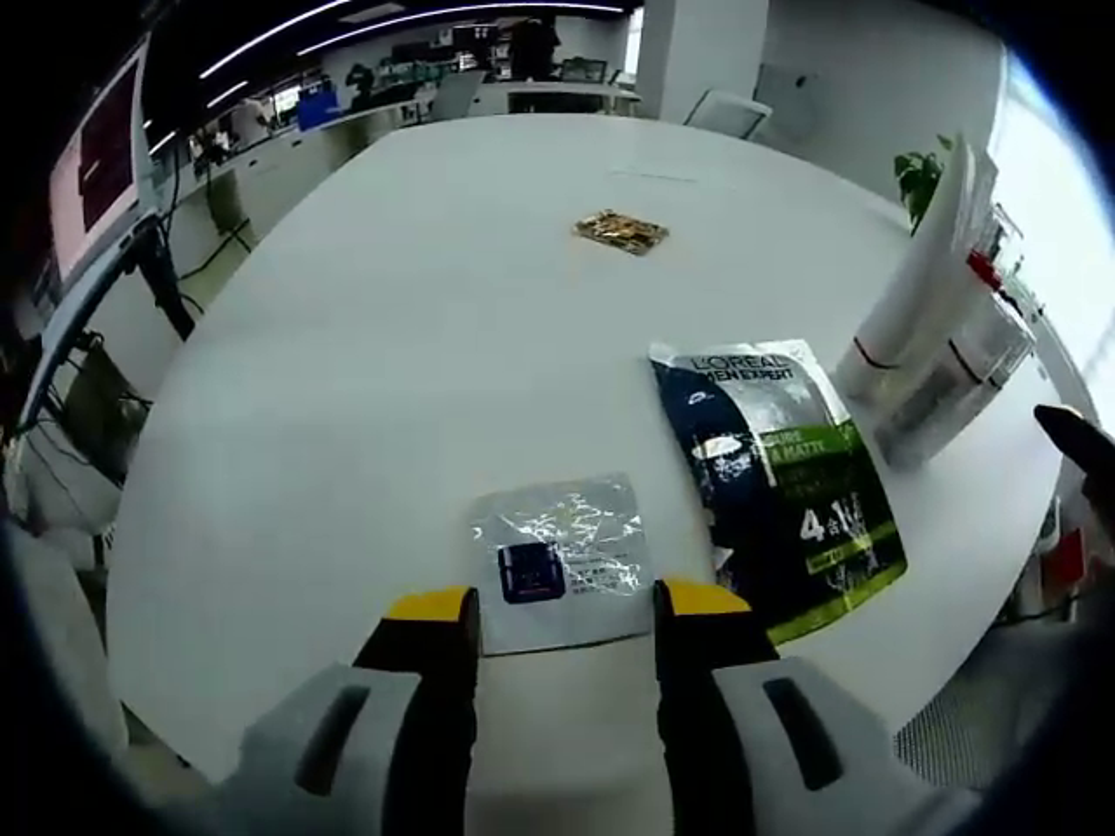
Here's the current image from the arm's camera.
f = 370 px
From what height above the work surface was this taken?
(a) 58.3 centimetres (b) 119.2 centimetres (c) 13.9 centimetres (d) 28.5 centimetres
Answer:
c
